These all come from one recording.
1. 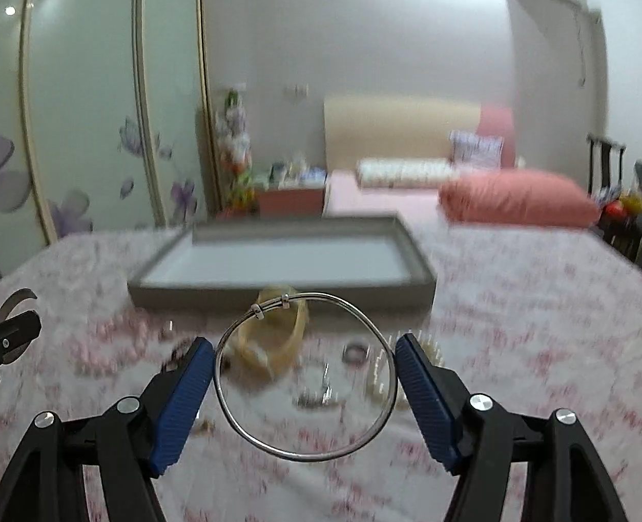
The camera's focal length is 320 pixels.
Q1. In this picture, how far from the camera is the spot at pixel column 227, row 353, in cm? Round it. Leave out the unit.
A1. 25

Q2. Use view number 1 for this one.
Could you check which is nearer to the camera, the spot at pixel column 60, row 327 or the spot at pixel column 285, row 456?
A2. spot at pixel column 285, row 456

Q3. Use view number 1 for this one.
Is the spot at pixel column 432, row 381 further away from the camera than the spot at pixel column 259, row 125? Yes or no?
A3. No

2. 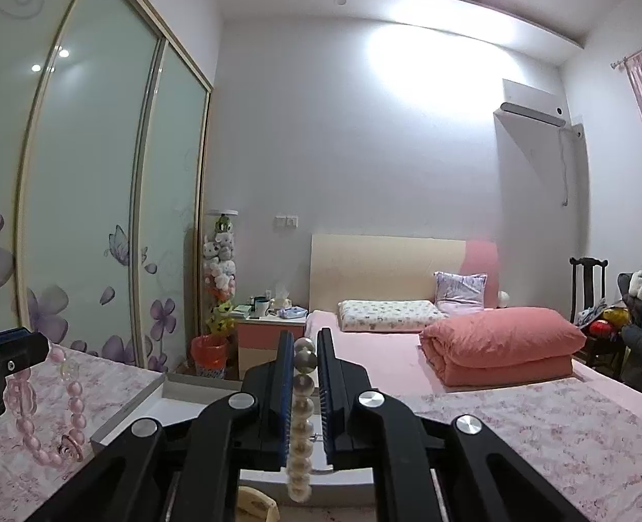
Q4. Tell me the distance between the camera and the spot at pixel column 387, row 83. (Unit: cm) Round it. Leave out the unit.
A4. 229

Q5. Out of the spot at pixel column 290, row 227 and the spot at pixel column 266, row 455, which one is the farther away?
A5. spot at pixel column 290, row 227

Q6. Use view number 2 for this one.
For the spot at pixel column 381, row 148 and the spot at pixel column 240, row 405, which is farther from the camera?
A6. spot at pixel column 381, row 148

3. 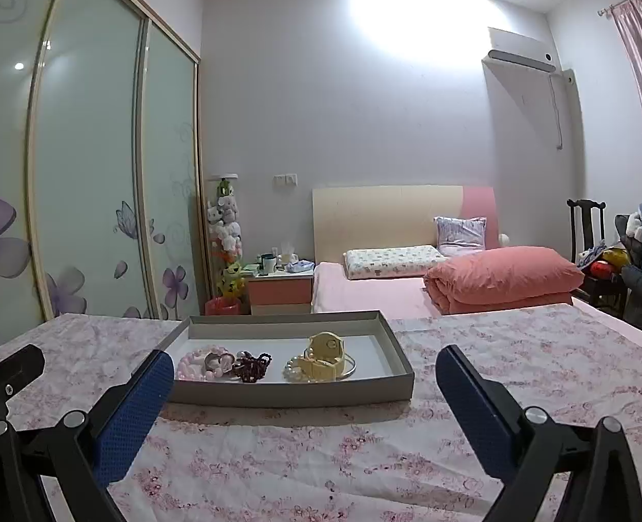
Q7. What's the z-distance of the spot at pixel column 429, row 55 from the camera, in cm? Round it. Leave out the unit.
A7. 213

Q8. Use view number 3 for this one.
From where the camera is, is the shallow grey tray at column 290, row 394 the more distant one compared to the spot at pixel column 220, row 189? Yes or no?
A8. No

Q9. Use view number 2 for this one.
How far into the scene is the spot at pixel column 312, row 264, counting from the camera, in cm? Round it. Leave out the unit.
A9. 227

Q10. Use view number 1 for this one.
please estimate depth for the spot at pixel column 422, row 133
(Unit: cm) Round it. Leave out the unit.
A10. 206

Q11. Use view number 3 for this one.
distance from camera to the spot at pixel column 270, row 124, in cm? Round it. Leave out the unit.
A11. 227

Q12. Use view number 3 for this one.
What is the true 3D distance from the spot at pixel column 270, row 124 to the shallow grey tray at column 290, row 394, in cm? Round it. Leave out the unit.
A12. 232

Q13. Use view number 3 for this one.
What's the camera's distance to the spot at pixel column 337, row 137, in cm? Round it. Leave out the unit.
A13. 228

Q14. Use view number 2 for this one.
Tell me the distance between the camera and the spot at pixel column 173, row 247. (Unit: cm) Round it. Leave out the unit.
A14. 193

